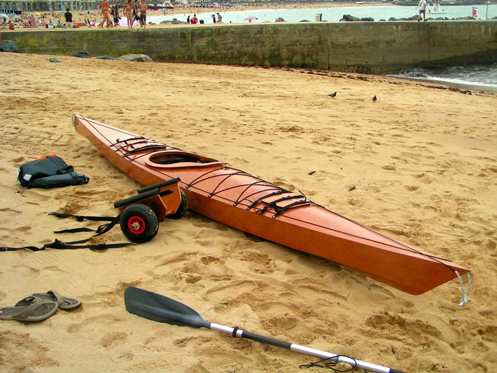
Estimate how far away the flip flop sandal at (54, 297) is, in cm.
246.1
